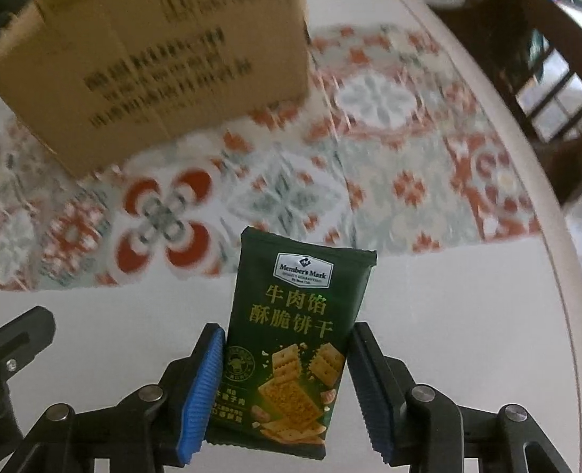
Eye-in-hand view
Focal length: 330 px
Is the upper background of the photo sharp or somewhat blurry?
Somewhat blurry
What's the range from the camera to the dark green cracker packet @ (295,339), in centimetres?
10.8 centimeters
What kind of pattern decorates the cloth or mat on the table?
A floral pattern
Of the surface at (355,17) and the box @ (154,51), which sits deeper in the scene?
the surface at (355,17)
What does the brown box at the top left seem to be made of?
Cardboard
